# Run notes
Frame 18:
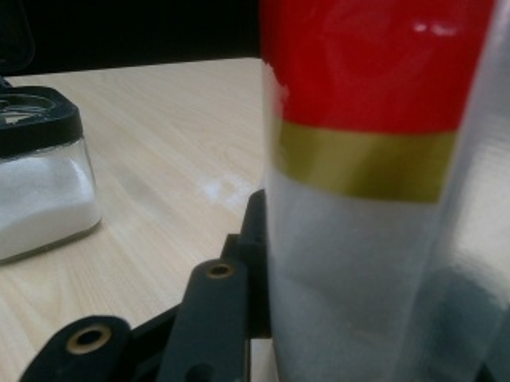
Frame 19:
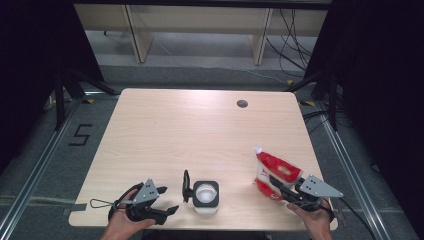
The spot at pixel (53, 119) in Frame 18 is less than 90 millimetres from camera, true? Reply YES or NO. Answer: NO
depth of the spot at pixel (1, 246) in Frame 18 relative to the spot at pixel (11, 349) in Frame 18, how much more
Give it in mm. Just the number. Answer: 37
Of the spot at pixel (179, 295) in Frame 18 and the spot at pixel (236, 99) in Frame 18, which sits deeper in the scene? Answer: spot at pixel (236, 99) in Frame 18
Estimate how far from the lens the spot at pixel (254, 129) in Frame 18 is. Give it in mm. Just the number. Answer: 413
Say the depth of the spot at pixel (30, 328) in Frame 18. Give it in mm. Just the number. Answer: 181
